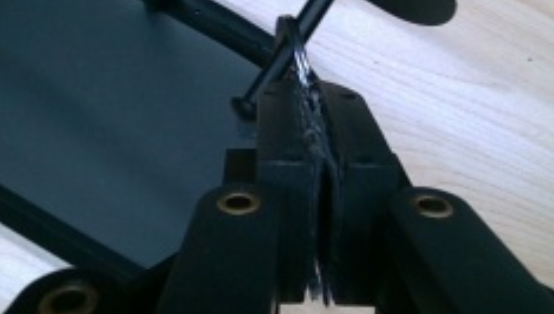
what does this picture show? a close view of a black gripper with its jaws together around something thin and shiny, above a light wooden surface.
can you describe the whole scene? a black two-jaw gripper with brass-coloured pivots fills the lower part of the view, with something thin, dark and shiny between its jaws and a loop sticking out at the far end. behind it on the left is a dark grey flat area with black edges, and a black rod crosses near the top. the surface underneath is pale wood grain, with part of a dark rounded object at the top right.
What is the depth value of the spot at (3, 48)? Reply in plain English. The camera is 11.5 inches from the spot at (3, 48).
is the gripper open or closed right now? nearly closed
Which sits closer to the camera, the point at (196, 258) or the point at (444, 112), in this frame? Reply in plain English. The nearer one is the point at (196, 258).
